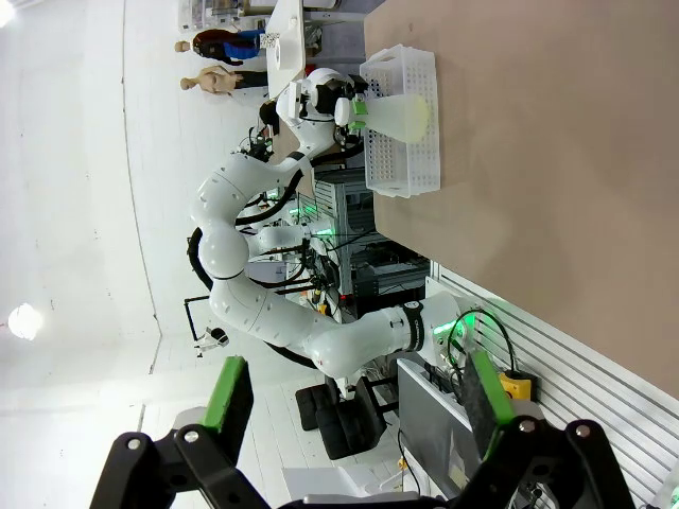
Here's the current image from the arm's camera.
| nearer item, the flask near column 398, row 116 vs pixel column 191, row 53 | The flask near column 398, row 116 |
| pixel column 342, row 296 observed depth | 2.05 meters |
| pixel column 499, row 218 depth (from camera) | 0.57 meters |
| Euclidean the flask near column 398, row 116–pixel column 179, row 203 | 3.49 meters |
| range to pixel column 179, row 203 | 3.67 meters |
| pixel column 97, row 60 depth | 2.90 meters |
